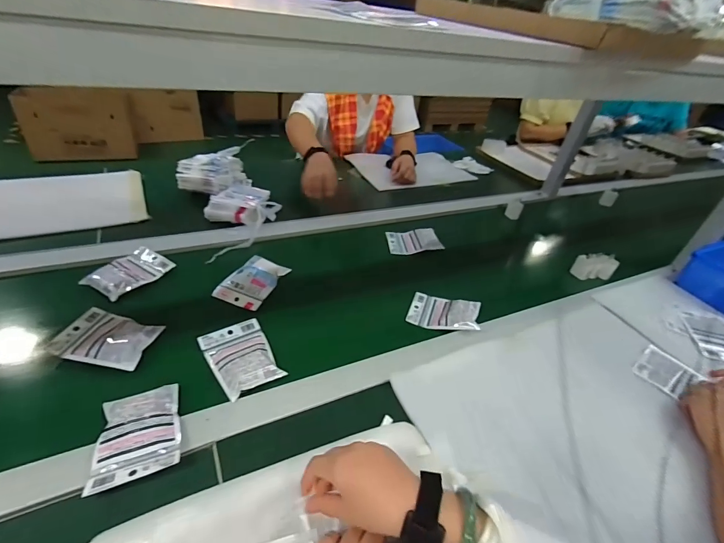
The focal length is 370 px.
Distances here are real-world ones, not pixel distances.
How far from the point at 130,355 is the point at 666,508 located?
77.2 centimetres

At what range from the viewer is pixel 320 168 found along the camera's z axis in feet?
2.92

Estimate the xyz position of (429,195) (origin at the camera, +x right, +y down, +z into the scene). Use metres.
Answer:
(0.223, -0.253, 1.211)

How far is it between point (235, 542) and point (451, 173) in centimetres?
115.9

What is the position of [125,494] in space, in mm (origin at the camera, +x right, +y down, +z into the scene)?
(-269, 253, 413)

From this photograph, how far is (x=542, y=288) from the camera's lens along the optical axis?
101.5 cm

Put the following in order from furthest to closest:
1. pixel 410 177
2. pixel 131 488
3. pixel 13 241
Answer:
1. pixel 410 177
2. pixel 13 241
3. pixel 131 488

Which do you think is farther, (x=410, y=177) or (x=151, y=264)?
(x=410, y=177)

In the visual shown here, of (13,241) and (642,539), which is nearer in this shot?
(642,539)

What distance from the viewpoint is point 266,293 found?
27.50 inches

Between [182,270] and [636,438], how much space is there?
847 millimetres

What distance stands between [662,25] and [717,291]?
65.3 cm

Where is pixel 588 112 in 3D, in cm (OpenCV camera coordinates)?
(67.0, -47.2, 109.4)

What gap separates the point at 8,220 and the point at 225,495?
0.89 m

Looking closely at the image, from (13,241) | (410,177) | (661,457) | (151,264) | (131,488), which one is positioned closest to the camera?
(131,488)

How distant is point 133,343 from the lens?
1.798 ft

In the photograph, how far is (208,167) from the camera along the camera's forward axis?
2.968ft

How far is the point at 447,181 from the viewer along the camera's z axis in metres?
1.21

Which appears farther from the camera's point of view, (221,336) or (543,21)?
(221,336)

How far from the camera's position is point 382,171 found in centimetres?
122.8

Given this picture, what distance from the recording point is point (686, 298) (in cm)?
84.8

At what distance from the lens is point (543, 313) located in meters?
0.73

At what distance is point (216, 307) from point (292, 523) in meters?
0.50
